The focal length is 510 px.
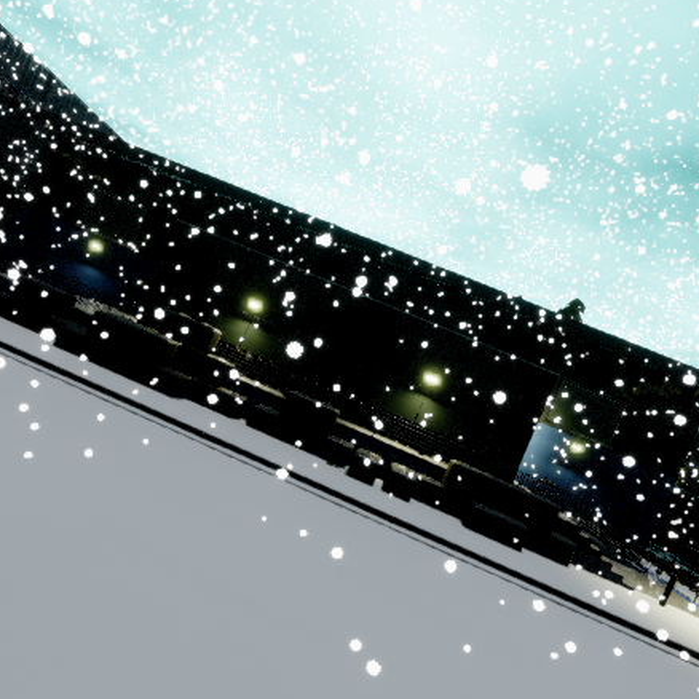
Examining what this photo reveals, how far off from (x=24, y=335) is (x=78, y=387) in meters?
5.05

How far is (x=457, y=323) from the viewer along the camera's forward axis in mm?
28976

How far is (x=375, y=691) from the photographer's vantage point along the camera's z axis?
596 cm

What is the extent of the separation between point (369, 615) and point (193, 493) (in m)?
4.35

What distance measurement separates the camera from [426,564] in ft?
39.2

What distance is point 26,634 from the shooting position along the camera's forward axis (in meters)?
4.61

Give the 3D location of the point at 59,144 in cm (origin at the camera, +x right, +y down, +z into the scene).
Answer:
(-1751, -1221, 3175)

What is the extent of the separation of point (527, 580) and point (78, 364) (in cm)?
1549

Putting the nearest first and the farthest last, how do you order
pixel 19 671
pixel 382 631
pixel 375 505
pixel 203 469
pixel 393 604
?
1. pixel 19 671
2. pixel 382 631
3. pixel 393 604
4. pixel 203 469
5. pixel 375 505

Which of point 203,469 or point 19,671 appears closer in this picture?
point 19,671

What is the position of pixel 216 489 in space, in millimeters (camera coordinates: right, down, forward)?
(-2944, 3123, 11033)

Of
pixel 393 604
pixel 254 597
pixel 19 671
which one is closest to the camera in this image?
pixel 19 671

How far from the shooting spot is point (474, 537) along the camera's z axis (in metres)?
15.9

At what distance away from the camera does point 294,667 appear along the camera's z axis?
5.79m

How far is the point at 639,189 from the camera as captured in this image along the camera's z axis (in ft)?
31.6

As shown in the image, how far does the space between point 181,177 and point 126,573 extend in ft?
92.0

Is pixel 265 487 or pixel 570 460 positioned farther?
pixel 570 460

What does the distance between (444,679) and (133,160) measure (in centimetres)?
3208

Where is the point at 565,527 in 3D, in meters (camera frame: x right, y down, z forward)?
(7.92, 6.58, 18.32)

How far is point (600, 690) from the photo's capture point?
28.8 feet

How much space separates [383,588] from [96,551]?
5.23m

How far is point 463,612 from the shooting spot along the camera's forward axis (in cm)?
983

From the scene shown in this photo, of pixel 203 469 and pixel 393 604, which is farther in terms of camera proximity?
pixel 203 469
